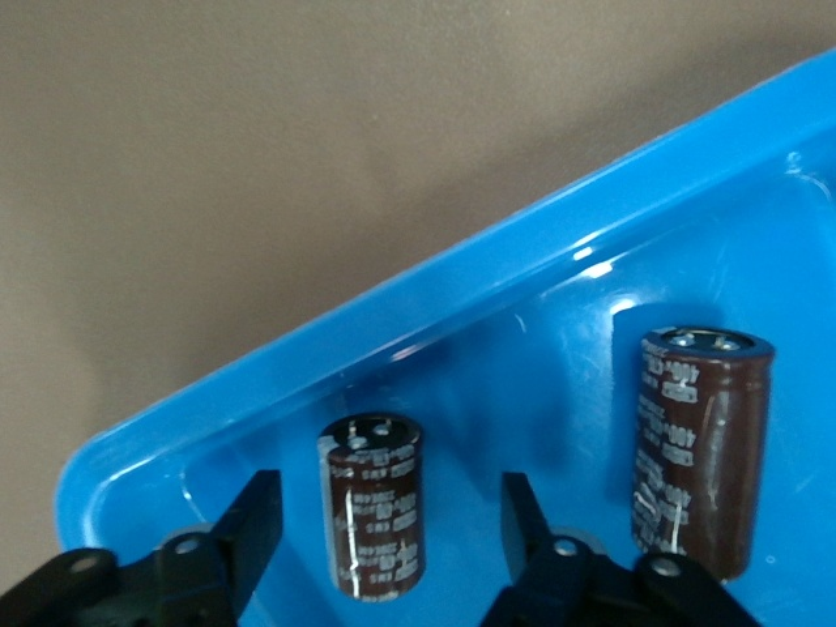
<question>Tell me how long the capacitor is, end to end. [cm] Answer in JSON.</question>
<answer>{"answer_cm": 5.3}</answer>
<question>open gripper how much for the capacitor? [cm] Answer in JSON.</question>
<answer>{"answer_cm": 2.7}</answer>
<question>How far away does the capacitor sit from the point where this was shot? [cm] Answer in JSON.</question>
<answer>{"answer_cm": 13.5}</answer>
